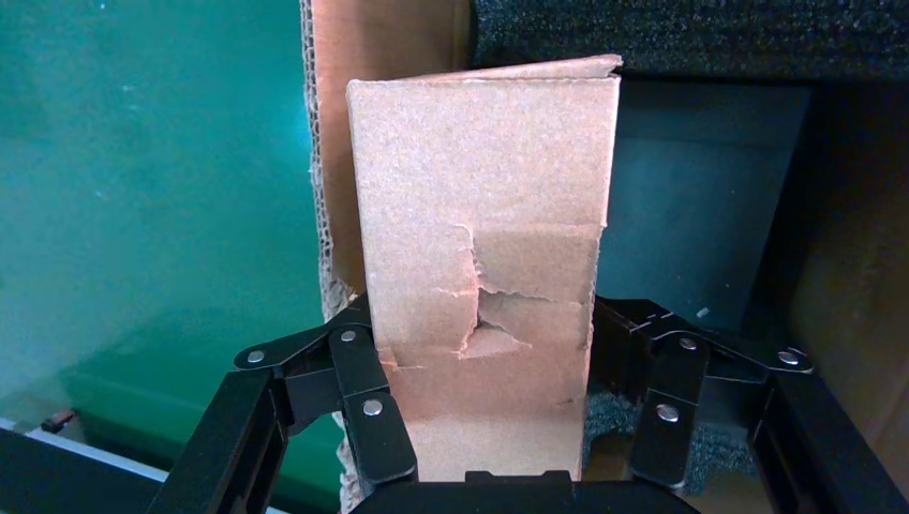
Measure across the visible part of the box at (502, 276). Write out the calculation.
Physical span ≈ 5.6 cm
Opposite edges: (368, 289), (597, 267)
Span in pixels = √((597 − 368)² + (289 − 267)²) = 230 px
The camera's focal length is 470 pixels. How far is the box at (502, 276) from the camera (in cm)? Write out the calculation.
Distance from the camera = focal length × physical span ÷ span in pixels = 470 × 5.6 ÷ 230 = 11.4 cm
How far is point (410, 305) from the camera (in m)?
0.118
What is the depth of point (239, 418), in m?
0.095
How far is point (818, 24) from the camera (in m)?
0.222
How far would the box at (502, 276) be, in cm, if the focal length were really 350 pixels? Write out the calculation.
Distance from the camera = focal length × physical span ÷ span in pixels = 350 × 5.6 ÷ 230 = 8.5 cm
